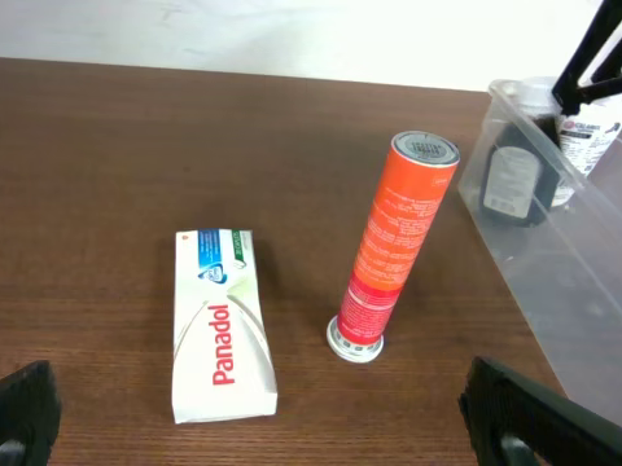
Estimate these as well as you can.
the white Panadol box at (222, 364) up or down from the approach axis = down
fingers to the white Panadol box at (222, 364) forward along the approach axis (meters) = 0.090
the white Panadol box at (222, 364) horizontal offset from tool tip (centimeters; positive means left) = +2.1
